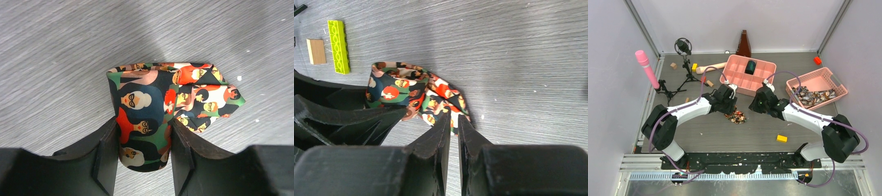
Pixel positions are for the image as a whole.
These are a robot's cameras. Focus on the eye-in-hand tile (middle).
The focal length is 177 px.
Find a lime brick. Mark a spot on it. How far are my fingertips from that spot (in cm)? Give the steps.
Where the fingertips would meet: pixel (453, 118), depth ~ 14.9 cm
Lime brick: pixel (338, 46), depth ~ 32.6 cm
Ahead = object depth - fingertip depth = 32.6 - 14.9 = 17.7 cm
Right of the fingertips ~ -21.7 cm
Down from the fingertips ~ -11.3 cm
Distance = sqrt(ahead**2 + right**2 + down**2) = sqrt(17.7**2 + (-21.7)**2 + (-11.3)**2) = 30.2 cm
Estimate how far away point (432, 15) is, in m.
0.225
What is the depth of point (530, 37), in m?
0.176
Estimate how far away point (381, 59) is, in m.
0.293
